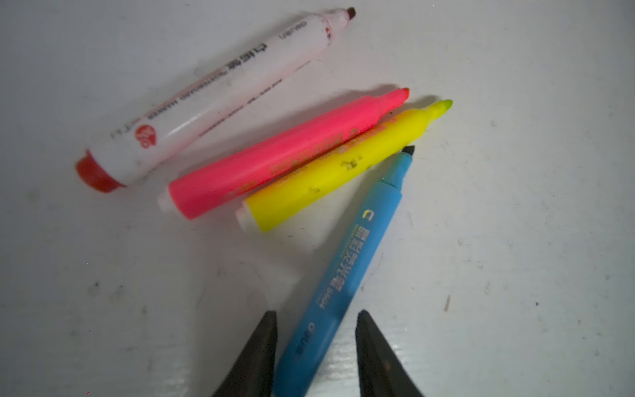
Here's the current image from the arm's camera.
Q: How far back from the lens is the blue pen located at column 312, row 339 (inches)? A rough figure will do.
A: 4 inches
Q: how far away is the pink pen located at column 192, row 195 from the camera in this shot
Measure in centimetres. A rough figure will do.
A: 8 centimetres
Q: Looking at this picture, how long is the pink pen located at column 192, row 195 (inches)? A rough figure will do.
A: 5 inches
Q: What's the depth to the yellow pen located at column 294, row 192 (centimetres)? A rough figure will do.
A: 9 centimetres
